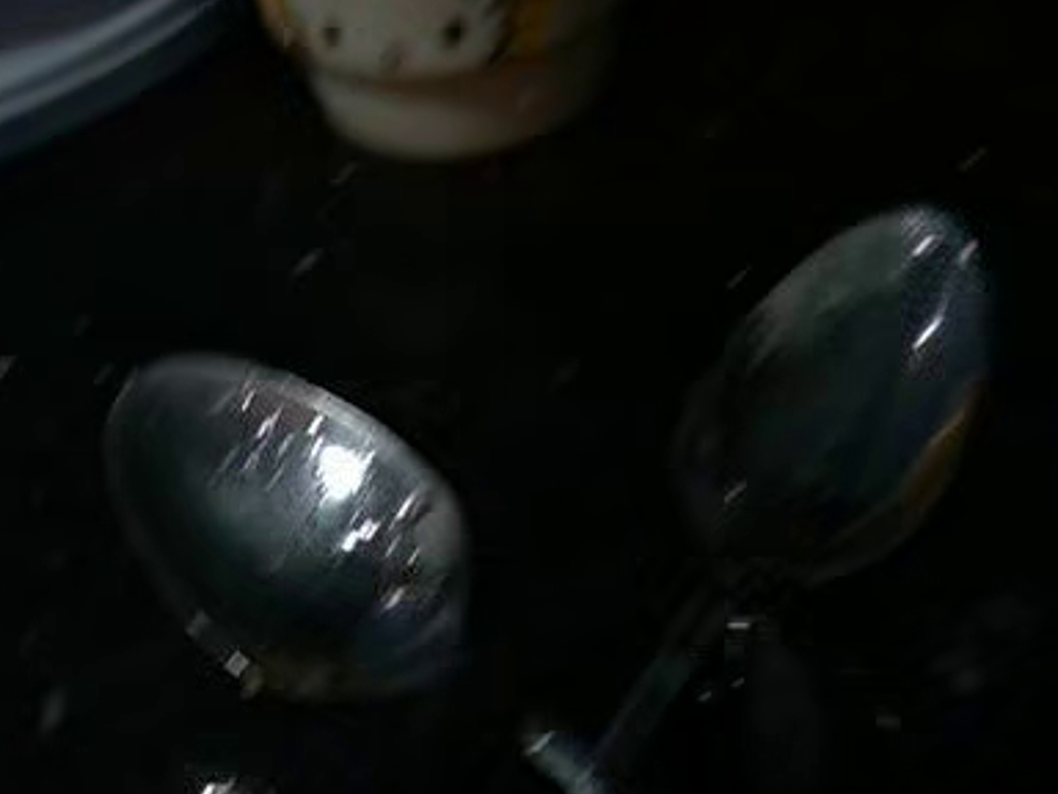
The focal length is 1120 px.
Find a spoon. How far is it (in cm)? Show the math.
Pixel: (764, 445)
Endpoints: (678, 431), (868, 563)
Span in the image = √((868 - 678)² + (563 - 431)²) = 231 px
Actual span ≈ 3.8 cm
Distance from the camera = focal length × actual span / span in the image = 1120 × 3.8 / 231 = 18.4 cm
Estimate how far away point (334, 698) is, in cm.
16.5
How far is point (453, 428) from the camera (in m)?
0.197
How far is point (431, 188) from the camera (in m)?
0.244
